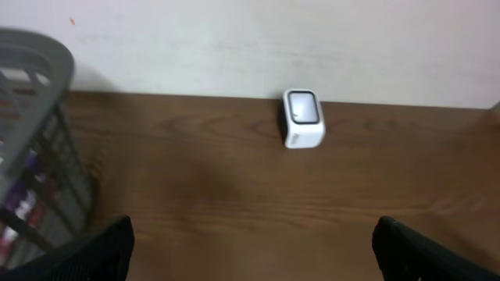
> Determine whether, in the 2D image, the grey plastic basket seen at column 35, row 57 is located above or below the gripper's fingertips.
The grey plastic basket seen at column 35, row 57 appears above the gripper's fingertips in the 2D image.
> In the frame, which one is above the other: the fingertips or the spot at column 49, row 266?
The fingertips appear above the spot at column 49, row 266 in the frame.
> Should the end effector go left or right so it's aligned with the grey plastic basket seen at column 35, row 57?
The grey plastic basket seen at column 35, row 57 is positioned to the gripper's left.
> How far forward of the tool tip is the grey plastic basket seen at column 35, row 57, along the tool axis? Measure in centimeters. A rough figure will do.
Looking down the gripper's axis, the fingertips are behind the grey plastic basket seen at column 35, row 57 by 20 cm.
